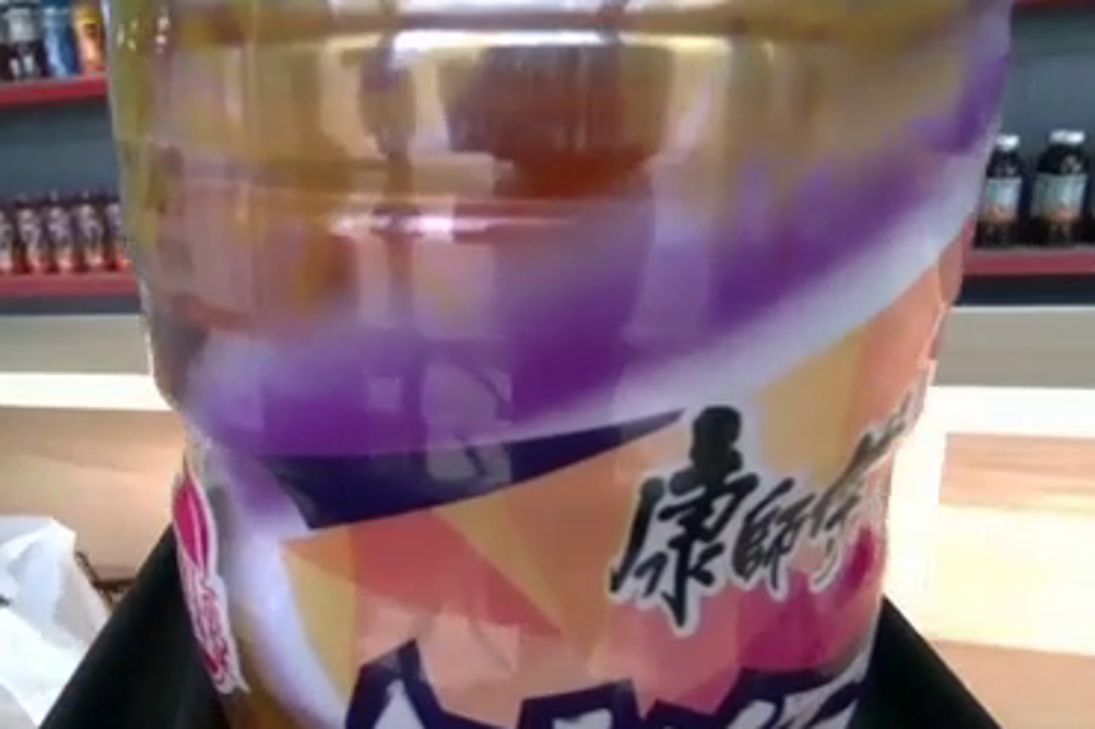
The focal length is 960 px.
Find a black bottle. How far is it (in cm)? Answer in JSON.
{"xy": [1058, 199], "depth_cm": 146.2}
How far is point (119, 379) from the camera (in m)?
0.489
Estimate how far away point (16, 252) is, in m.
1.936
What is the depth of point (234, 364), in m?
0.065
